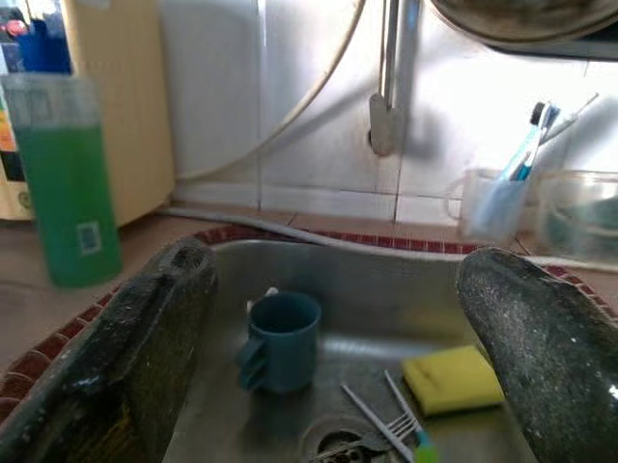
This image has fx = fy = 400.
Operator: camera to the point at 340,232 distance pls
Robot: ~48.9 centimeters.
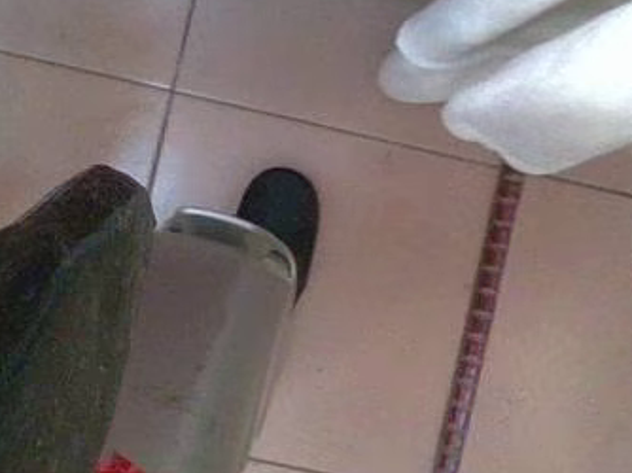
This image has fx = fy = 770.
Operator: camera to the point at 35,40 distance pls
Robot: ~63.2 centimeters.
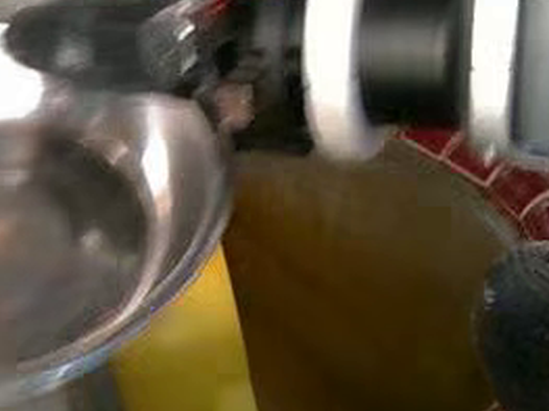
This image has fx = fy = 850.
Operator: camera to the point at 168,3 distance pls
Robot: ~19.0 centimeters.
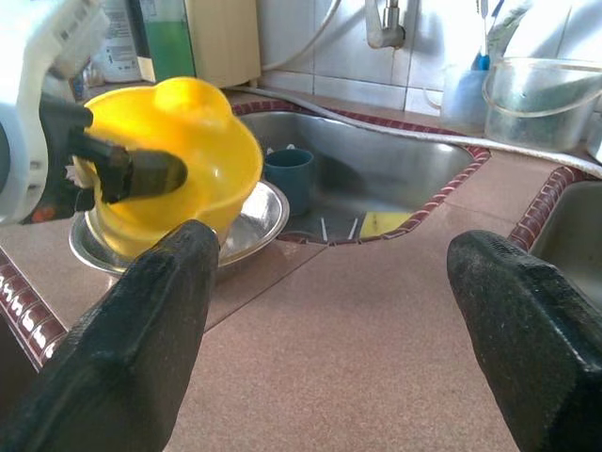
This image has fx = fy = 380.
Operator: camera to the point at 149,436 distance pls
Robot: ~6.2 centimeters.
